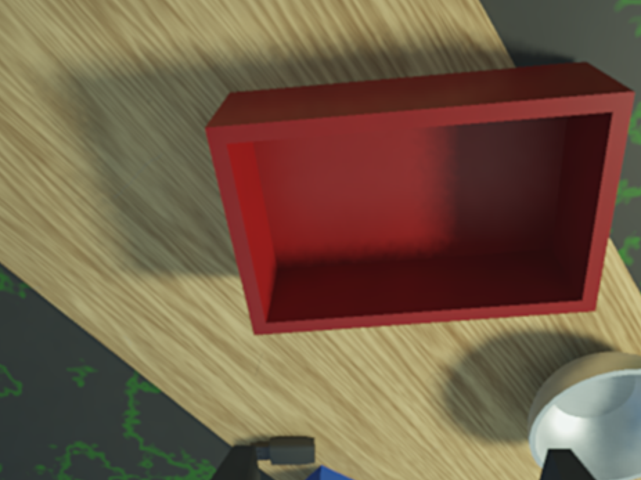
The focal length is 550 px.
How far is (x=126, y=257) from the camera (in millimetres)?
273

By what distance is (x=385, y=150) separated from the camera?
234 mm

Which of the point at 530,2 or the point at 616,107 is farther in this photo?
the point at 530,2

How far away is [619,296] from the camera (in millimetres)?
270

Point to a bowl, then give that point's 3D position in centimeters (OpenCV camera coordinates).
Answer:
[615, 415], at (17.1, 10.2, 30.4)

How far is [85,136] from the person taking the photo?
24.2 cm

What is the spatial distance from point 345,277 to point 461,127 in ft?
0.278

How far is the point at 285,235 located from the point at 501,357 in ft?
0.452

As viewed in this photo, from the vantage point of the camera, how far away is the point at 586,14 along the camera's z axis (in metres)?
0.208

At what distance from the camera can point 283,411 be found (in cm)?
32.2

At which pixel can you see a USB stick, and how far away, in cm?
(287, 450), 32.4 cm

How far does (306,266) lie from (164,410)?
0.453 ft

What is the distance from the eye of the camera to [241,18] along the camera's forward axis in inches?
8.44

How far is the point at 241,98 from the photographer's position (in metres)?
0.218

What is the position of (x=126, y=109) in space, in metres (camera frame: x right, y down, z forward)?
(-0.080, -0.054, 0.235)

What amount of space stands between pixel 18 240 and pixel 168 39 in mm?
125

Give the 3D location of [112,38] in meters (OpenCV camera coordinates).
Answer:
(-0.080, -0.078, 0.221)

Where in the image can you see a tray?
[421, 195]
